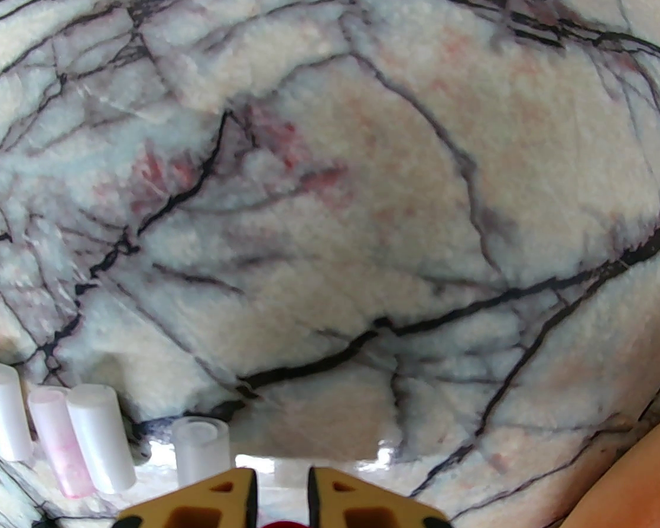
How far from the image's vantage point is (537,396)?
10.5cm

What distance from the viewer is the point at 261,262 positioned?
95 mm

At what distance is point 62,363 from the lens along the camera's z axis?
3.76 inches

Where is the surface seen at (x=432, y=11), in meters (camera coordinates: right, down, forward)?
(0.030, -0.068, 0.089)

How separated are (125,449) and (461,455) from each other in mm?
99

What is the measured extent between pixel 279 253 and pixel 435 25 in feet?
0.243

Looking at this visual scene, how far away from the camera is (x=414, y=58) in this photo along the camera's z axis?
9.0cm

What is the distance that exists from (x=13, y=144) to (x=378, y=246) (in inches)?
4.35

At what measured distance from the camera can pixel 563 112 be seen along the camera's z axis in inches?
3.71

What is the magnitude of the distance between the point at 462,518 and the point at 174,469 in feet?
0.322

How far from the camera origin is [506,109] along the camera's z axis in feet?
0.306

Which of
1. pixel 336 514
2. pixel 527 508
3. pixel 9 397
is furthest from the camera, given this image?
pixel 527 508

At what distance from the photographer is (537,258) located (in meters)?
0.099

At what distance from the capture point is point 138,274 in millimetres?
93

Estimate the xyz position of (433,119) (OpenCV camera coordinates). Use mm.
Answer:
(27, -36, 93)

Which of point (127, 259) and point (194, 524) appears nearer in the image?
point (194, 524)

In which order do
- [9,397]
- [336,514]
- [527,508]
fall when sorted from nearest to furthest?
1. [336,514]
2. [9,397]
3. [527,508]

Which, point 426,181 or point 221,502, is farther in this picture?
point 426,181

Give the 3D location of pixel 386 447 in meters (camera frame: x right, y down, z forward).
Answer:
(0.017, 0.052, 0.104)

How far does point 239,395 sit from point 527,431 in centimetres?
9.1

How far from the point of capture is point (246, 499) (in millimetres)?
73

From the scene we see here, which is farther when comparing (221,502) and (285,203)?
(285,203)

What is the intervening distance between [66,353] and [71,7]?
0.107m
